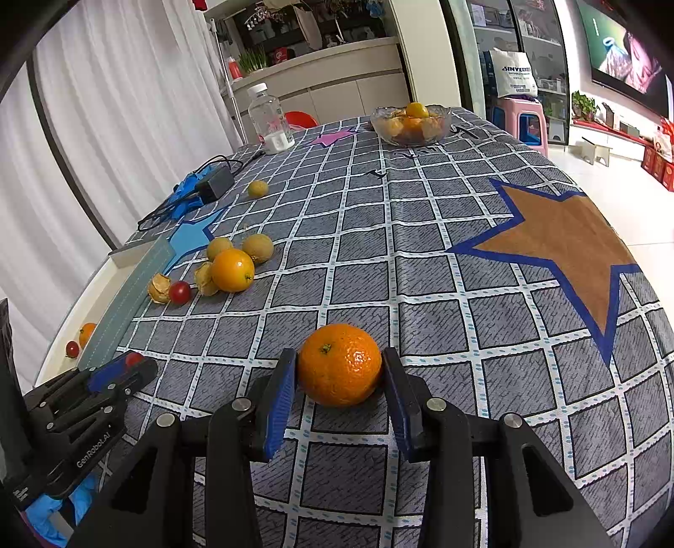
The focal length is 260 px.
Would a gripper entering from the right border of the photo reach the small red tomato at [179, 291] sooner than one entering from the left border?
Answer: no
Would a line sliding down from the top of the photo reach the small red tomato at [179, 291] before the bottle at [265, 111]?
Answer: no
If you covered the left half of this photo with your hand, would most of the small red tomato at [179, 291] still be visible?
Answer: no
